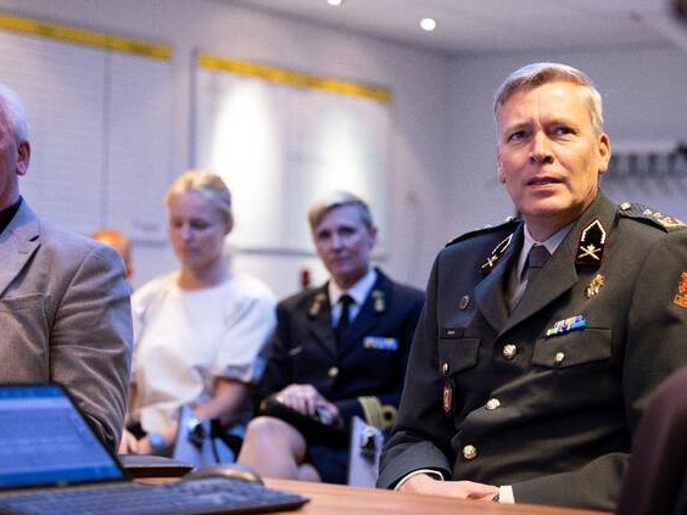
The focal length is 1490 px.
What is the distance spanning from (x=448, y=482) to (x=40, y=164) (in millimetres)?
6203

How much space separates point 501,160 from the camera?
2.98 meters

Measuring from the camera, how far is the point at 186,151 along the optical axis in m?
9.62

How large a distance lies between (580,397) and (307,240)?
8.15 meters

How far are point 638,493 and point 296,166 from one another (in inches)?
357

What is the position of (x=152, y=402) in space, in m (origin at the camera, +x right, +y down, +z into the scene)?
(-0.72, 0.55, 5.65)

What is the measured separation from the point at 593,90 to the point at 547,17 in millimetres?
7779

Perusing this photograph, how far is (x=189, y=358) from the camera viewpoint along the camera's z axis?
563 centimetres

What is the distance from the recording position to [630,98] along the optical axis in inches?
460

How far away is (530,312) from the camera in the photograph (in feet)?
8.99

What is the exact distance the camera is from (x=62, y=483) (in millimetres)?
1920

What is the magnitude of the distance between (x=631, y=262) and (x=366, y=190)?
28.4 ft

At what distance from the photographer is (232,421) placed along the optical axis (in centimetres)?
549

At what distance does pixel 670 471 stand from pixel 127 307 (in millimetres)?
1576

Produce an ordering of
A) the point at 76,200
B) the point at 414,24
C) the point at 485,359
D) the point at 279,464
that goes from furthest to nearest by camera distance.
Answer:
the point at 414,24
the point at 76,200
the point at 279,464
the point at 485,359

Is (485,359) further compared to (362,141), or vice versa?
(362,141)

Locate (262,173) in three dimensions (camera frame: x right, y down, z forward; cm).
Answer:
(-56, -58, 1034)

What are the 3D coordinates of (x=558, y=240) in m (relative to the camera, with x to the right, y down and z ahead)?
(0.41, -0.03, 2.86)

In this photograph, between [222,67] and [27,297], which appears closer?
[27,297]

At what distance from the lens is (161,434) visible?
5.43 meters

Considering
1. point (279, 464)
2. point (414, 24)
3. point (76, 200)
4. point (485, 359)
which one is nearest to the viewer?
point (485, 359)

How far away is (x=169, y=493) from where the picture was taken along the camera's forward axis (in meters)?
1.89

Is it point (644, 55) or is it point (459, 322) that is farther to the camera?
point (644, 55)
